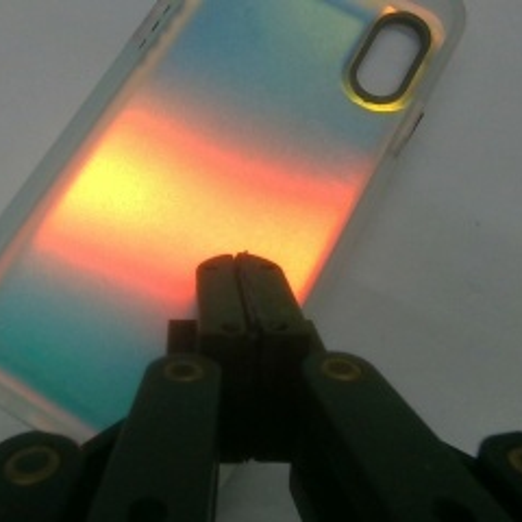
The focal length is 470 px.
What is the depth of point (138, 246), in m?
0.118
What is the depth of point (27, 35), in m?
0.135
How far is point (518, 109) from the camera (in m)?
0.132
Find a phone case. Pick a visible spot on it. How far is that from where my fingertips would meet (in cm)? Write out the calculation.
Where the fingertips would meet: pixel (230, 288), depth ≈ 11.2 cm
Phone case: pixel (220, 151), depth ≈ 12.4 cm
Forward = object depth - fingertip depth = 12.4 - 11.2 = 1.2 cm
Right of the fingertips ≈ -0.1 cm
Down from the fingertips ≈ -3.5 cm
Distance = sqrt(forward^2 + right^2 + down^2) = sqrt(1.2^2 + (-0.1)^2 + (-3.5)^2) = 3.7 cm
